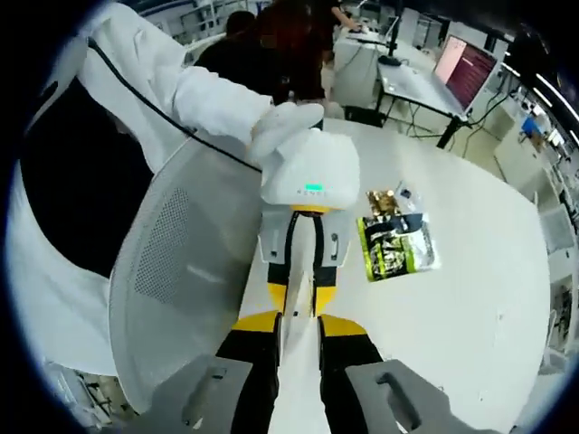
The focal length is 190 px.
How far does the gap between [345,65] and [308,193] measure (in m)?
1.873

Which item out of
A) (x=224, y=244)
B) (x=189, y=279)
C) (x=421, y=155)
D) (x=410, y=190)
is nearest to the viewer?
(x=189, y=279)

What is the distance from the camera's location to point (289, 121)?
10.1 cm

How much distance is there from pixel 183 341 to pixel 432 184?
0.592 m

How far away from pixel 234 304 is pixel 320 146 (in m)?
0.296

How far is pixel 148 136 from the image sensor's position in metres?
0.174

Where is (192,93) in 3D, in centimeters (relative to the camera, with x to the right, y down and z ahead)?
(-14.4, -17.8, 18.1)

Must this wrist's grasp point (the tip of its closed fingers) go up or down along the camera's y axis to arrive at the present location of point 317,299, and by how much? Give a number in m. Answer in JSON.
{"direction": "down", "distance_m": 0.023}

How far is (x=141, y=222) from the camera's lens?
0.556 ft

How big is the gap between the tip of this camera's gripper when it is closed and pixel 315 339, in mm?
174

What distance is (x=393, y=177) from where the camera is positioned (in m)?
0.382

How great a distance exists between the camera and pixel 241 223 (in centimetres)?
31.6

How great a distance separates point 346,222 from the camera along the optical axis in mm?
179

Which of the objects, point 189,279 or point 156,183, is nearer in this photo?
point 156,183

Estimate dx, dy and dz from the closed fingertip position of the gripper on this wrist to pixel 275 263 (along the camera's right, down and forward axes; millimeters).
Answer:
(-35, -18, 58)

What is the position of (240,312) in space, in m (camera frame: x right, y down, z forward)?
(-0.095, 0.138, 0.274)

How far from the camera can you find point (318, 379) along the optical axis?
0.227m

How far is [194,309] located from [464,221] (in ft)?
1.905

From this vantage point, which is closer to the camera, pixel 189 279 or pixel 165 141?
pixel 165 141

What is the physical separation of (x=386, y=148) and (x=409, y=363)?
1.556ft

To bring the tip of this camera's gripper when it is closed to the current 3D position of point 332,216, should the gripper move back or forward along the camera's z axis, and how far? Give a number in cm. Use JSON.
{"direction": "forward", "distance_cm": 4.9}

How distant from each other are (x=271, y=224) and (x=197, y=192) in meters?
0.138

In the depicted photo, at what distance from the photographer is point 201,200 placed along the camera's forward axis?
246 mm

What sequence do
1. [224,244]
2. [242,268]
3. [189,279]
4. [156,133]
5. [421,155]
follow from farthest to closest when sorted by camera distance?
1. [421,155]
2. [242,268]
3. [224,244]
4. [189,279]
5. [156,133]

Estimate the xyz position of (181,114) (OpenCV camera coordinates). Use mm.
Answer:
(-165, -156, 196)

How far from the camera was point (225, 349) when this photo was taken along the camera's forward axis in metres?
0.065

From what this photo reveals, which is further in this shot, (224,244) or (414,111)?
(414,111)
